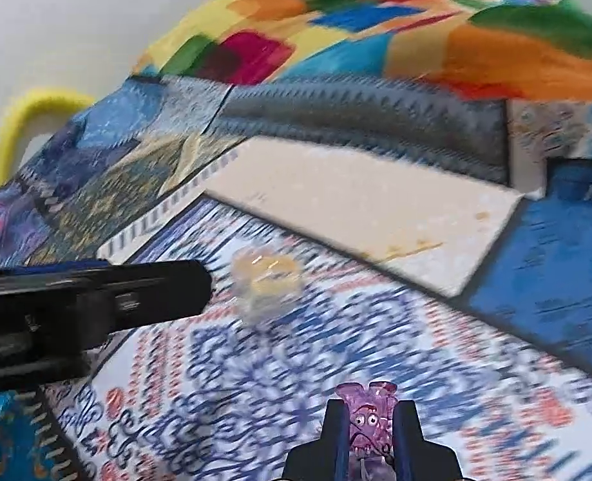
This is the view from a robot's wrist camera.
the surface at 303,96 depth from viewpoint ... 41 cm.
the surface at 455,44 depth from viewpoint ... 31 cm.
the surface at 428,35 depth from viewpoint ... 32 cm.
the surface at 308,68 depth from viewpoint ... 43 cm.
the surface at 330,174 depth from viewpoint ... 27 cm.
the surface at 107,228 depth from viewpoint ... 30 cm.
